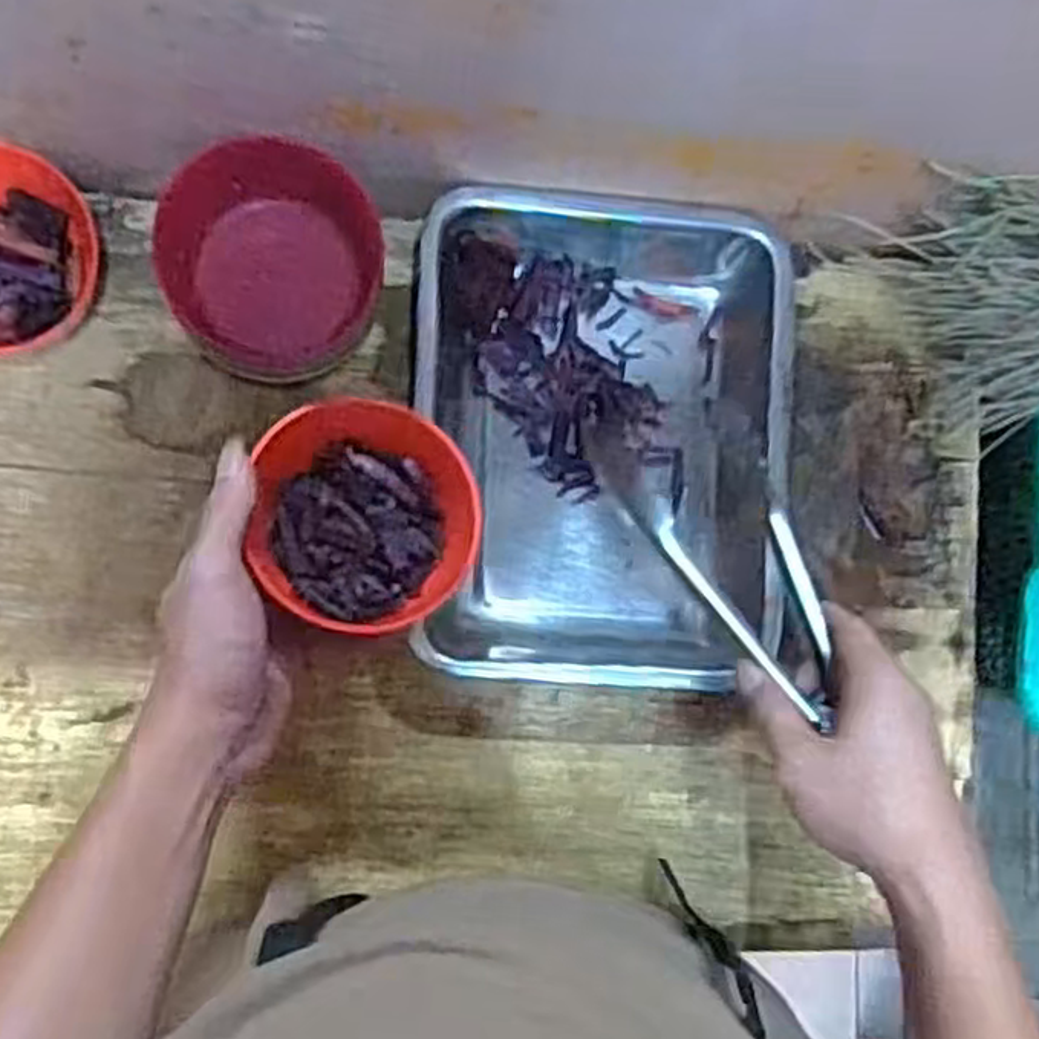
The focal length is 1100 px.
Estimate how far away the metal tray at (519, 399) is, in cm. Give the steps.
Edges: (601, 197), (601, 685)
Real size ≈ 29.4 cm
Apparent size = 685 - 197 = 488 px
Distance = focal length * real size / apparent size = 1100 * 29.4 / 488 = 66.3 cm
